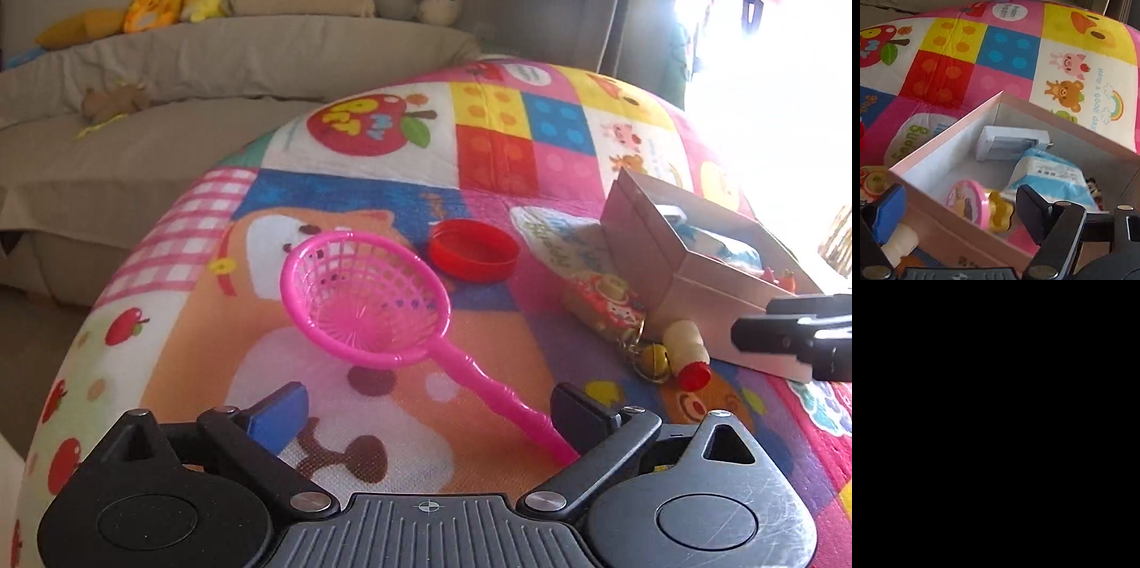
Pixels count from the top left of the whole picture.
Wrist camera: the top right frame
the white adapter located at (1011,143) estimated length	3.3 in.
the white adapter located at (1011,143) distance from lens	12.0 in.
